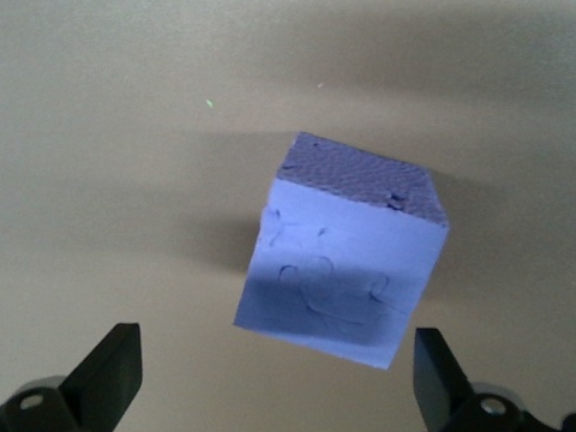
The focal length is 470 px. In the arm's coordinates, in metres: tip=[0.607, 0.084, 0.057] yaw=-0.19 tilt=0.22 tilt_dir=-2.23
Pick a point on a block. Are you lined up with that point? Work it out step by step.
Block: at (353, 235)
Spot straight below the gripper: (280, 342)
Offset right in the image ≈ 0.025 m
Offset up in the image ≈ 0.044 m
Image right, in the arm's axes = (cos(yaw), sin(yaw)) = (cos(-0.19), sin(-0.19)) = (0.982, -0.189)
Image up, in the arm's axes = (-sin(yaw), cos(yaw)) = (0.189, 0.982)
Move = offset right × image right + offset up × image up = 0.025 × (0.982, -0.189) + 0.044 × (0.189, 0.982) = (0.033, 0.038) m
Goal = tip + move = (0.607, 0.084) + (0.033, 0.038) = (0.640, 0.122) m
Length of the move = √(0.033² + 0.038²) = 0.050 m
Lined up (within 0.02 m)? 0.050 ≥ 0.02, so no
